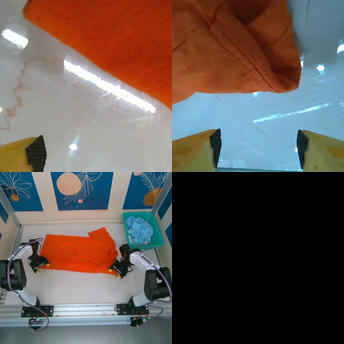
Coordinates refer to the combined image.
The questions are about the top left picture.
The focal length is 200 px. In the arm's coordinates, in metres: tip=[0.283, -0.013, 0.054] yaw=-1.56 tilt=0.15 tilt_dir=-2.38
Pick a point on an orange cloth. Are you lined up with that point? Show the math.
Orange cloth: at (171, 24)
Where the gripper would land: (106, 96)
Gap right in the picture ≈ 0.032 m
Gap up in the picture ≈ 0.046 m
Picture right, in the arm's axes = (cos(yaw), sin(yaw)) = (cos(-1.56), sin(-1.56)) = (0.011, -1.000)
Picture up, in the arm's axes = (-sin(yaw), cos(yaw)) = (1.000, 0.011)
Move = gap right * picture right + gap up * picture up = 0.032 * (0.011, -1.000) + 0.046 * (1.000, 0.011) = (0.046, -0.031) m
New position = tip + move = (0.283, -0.013) + (0.046, -0.031) = (0.329, -0.044) m
Distance to move = sqrt(0.046^2 + (-0.031)^2) = 0.055 m
Lined up (within 0.02 m)? 0.055 >= 0.02, so no
